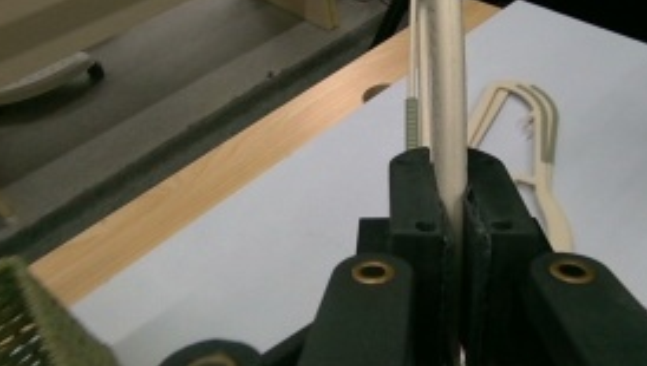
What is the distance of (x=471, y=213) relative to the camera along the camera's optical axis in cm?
8.5

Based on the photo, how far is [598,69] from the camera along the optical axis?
1.749 feet

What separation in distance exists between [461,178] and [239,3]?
7.123 feet

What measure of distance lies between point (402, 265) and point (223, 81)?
1747 mm

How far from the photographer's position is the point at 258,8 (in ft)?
6.715

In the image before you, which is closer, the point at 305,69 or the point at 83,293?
the point at 83,293

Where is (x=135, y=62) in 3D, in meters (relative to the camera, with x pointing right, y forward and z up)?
(-0.669, 1.925, 0.437)

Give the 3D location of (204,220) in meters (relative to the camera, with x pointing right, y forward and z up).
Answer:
(-0.108, 0.495, -0.034)

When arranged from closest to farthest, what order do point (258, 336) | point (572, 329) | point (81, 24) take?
point (572, 329)
point (258, 336)
point (81, 24)

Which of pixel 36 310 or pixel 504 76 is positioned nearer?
pixel 36 310

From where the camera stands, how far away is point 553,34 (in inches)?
23.31

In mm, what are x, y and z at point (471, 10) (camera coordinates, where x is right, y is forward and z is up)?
(208, 693, 243)

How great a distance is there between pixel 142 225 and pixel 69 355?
24.1 centimetres

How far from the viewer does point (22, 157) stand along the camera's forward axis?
166.0 cm

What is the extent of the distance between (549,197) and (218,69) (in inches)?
60.26

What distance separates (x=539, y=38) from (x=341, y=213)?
0.341m

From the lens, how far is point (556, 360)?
2.43 inches

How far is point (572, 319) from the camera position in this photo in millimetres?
60

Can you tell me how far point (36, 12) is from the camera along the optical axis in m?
1.304

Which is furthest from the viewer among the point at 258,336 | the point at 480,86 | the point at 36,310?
the point at 480,86

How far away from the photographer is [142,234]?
526mm

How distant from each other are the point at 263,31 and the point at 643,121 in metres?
1.623

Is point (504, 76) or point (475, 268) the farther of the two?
point (504, 76)
